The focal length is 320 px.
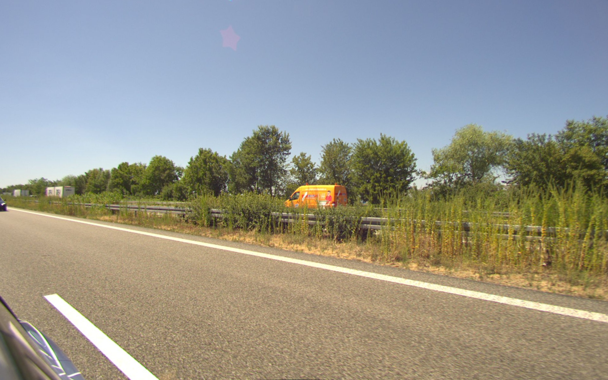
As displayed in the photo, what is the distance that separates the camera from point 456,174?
30.8 meters

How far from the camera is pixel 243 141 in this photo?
46831mm

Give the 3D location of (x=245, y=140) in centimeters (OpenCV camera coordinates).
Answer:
(-760, -667, 4507)

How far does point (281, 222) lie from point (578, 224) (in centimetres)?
746

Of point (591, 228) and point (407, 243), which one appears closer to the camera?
point (591, 228)

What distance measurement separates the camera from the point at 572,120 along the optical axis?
28126 millimetres

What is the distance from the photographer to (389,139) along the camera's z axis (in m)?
32.5

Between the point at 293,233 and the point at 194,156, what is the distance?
155ft

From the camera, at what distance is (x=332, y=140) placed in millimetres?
39337

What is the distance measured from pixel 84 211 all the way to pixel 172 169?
49.7 m

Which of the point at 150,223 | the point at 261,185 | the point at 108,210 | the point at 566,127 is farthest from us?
the point at 261,185

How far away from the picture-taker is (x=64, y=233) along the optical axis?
40.2ft

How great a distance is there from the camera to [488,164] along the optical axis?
30339 mm

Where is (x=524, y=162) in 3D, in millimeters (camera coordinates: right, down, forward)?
(16999, -1926, 23815)

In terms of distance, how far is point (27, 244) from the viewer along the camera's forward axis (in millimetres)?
9476

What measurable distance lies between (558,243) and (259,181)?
38.4m

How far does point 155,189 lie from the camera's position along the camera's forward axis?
68363mm

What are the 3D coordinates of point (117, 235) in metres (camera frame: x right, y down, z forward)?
(-6.49, 1.62, 11.31)

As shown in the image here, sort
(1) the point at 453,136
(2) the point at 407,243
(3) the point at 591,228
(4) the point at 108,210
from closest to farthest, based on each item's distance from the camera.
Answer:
(3) the point at 591,228 → (2) the point at 407,243 → (4) the point at 108,210 → (1) the point at 453,136

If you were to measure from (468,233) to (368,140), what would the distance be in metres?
28.3

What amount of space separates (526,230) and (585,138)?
2950 cm

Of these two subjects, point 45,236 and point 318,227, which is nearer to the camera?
point 318,227

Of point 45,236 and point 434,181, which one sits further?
point 434,181
